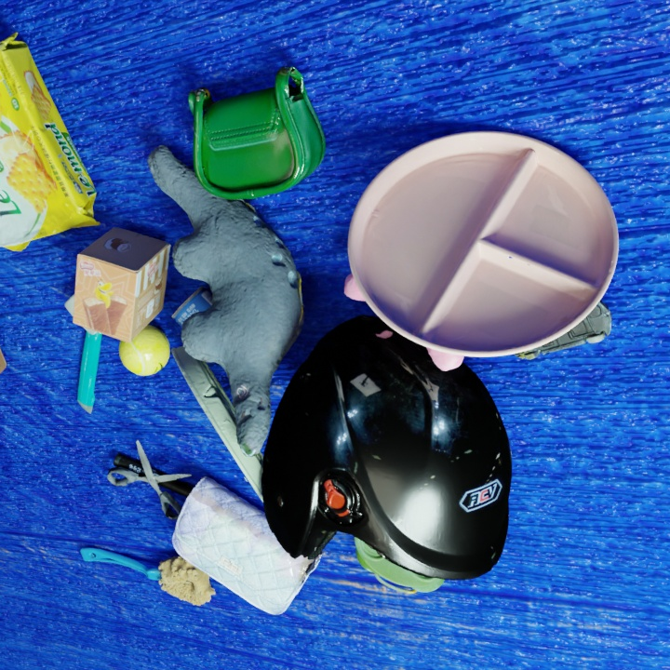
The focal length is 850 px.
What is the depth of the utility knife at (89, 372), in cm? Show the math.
Edge pixels: (93, 332), (84, 409)
Actual size across the line of sight ≈ 10.6 cm
Size in the image = √((93 - 84)² + (409 - 332)²) = 78 px
Distance = focal length · actual size / size in the image = 850 · 10.6 / 78 = 115.5 cm
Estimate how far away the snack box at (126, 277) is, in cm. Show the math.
Edge pixels: (120, 228), (120, 340)
Actual size across the line of sight ≈ 13.3 cm
Size in the image = 340 - 228 = 112 px
Distance = focal length · actual size / size in the image = 850 · 13.3 / 112 = 100.9 cm
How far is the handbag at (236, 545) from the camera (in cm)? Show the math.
Edge pixels: (182, 505), (302, 587)
Actual size across the line of sight ≈ 19.9 cm
Size in the image = √((302 - 182)² + (587 - 505)²) = 145 px
Distance = focal length · actual size / size in the image = 850 · 19.9 / 145 = 116.7 cm
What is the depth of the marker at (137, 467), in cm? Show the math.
Edge pixels: (113, 459), (191, 490)
Actual size across the line of sight ≈ 12.1 cm
Size in the image = √((191 - 113)² + (490 - 459)²) = 84 px
Distance = focal length · actual size / size in the image = 850 · 12.1 / 84 = 122.4 cm
